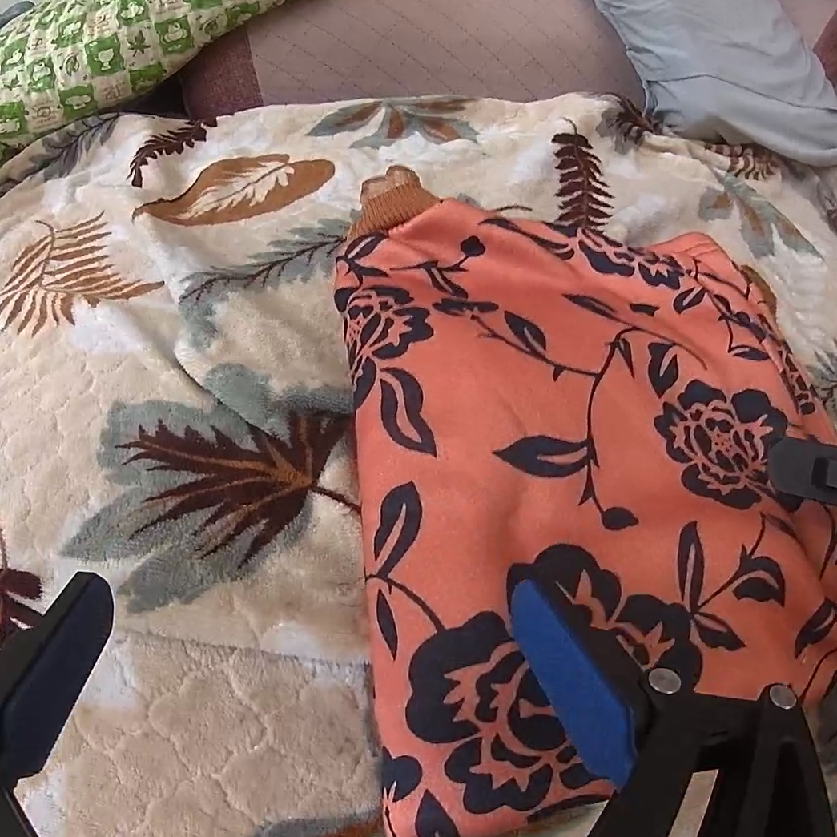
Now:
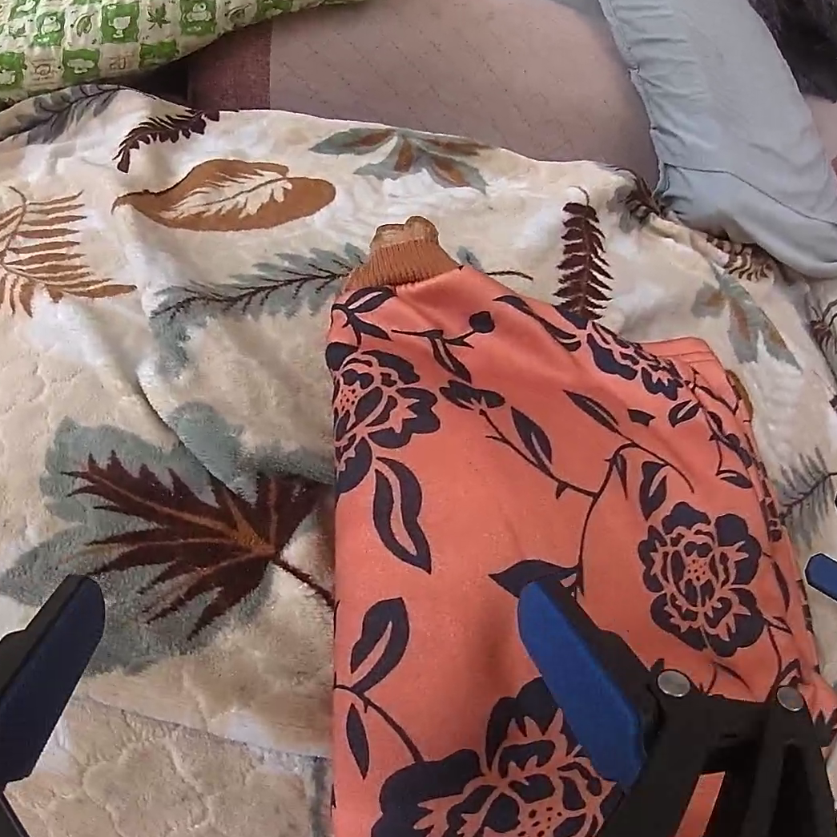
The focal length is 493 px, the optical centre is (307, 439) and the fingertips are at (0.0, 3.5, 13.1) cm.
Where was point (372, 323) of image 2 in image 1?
[371, 266]
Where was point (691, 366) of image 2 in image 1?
[693, 257]
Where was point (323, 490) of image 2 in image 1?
[349, 419]
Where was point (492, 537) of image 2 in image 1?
[493, 420]
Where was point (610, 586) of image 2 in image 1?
[629, 458]
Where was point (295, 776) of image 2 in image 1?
[346, 686]
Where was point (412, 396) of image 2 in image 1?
[406, 314]
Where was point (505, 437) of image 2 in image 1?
[497, 334]
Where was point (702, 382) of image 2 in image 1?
[705, 269]
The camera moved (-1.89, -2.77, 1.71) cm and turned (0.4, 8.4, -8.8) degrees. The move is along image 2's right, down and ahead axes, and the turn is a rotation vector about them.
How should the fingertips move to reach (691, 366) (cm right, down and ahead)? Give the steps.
Same point in image 1: (693, 257)
Lens distortion: too large to triangulate
Depth by eye ≈ 23.0 cm
Right of the camera ≈ 23.3 cm
Down from the camera ≈ -4.4 cm
From the fingertips = (right, down, depth) − fingertips = (23.3, -4.4, 23.0) − (0.0, 3.5, 13.1) = (23.3, -7.9, 9.9) cm
If I closed now, would that point be between the fingertips? no
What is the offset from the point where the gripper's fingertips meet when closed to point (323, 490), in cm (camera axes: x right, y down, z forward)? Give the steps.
Same point in image 1: (349, 419)
Lens distortion: small
Without the rotation = (349, 419) rotated by (-0.4, -8.4, 8.8) degrees = (279, 424)
Parallax in y = 424 − 490 = -66 px
Pixels from centre = 424 − 439 = -15 px
Depth = (focal length × move down − pixels from centre × move ahead) / parallax = (493 × (-2.77) − (-15) × 1.71) / (-66) = (-1365.61 − (-25.65)) / (-66) = -1339.96 / (-66) = 20.3 cm
Right of the camera = (x − centre x) × depth / focal length = (323 − 307) × 20.3 / 493 = 0.7 cm
Down from the camera = (y − centre y) × depth / focal length = (490 − 439) × 20.3 / 493 = 2.1 cm
From the fingertips = (right, down, depth) − fingertips = (0.7, 2.1, 20.3) − (0.0, 3.5, 13.1) = (0.7, -1.4, 7.2) cm
If I closed now, would that point be between the fingertips? no
